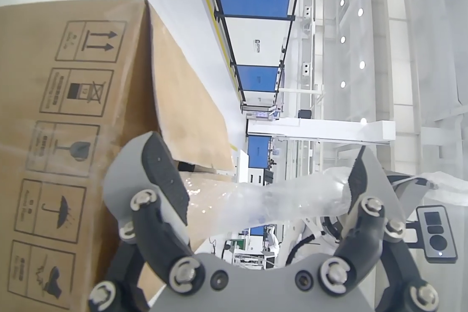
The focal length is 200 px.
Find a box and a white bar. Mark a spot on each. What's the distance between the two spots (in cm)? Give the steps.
Box: at (73, 88), depth ≈ 12.8 cm
White bar: at (382, 132), depth ≈ 530.9 cm
Difference across the image ≈ 332.8 cm
Depth difference = 530.9 - 12.8 = 518.1 cm
Straight-line distance = √(difference across the image² + depth difference²) = √(332.8² + 518.1²) = 615.8 cm
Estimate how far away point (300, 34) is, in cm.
661.2
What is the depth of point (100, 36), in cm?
13.4
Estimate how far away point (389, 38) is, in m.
5.16
